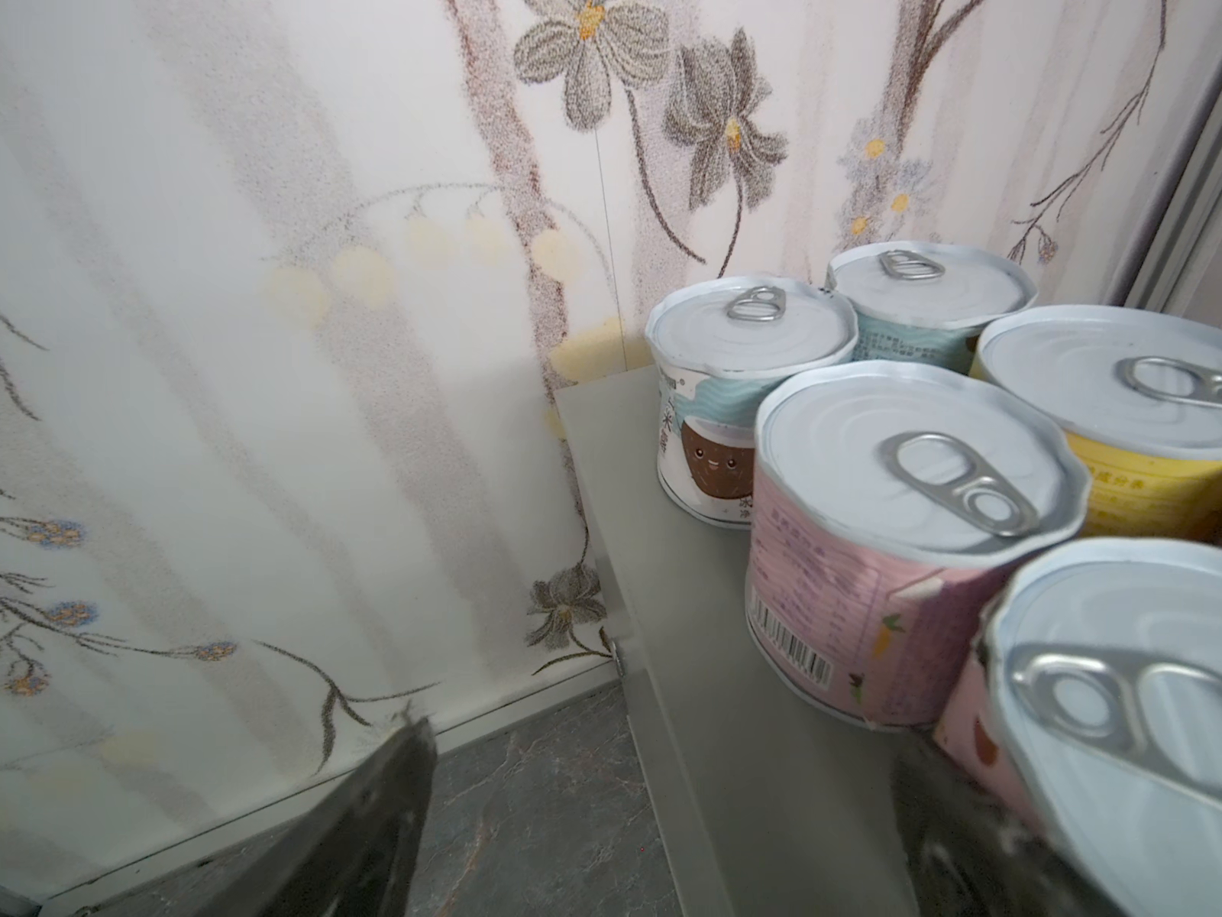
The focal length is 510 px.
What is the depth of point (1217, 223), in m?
0.52
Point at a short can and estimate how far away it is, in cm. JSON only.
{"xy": [920, 479], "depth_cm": 11.5}
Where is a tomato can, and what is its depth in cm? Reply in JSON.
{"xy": [1180, 673], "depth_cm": 7.9}
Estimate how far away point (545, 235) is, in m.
0.34
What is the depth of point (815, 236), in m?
0.42
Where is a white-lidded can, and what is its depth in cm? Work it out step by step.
Location: (737, 332)
Edge pixels: (661, 483), (784, 278)
Apparent size = √((784 − 661)² + (483 − 278)²) = 239 px
Real size ≈ 9.1 cm
Distance = focal length × real size ÷ apparent size = 510 × 9.1 ÷ 239 = 19.4 cm
